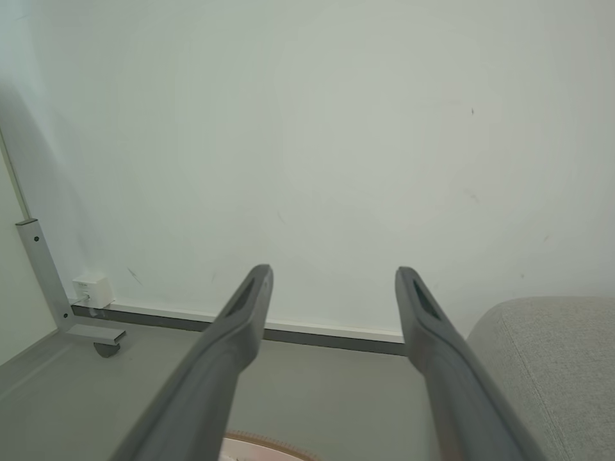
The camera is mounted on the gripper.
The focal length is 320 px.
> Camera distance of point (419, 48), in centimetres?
Approximately 56.8 centimetres.
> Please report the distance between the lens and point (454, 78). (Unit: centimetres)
Maybe 56.5 centimetres.
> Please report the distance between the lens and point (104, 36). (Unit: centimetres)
Point (104, 36) sits about 73.2 centimetres away.
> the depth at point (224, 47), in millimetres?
Roughly 669 millimetres from the viewpoint.
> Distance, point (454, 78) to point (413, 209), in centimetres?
About 25.3 centimetres.
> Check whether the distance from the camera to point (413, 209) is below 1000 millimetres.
yes
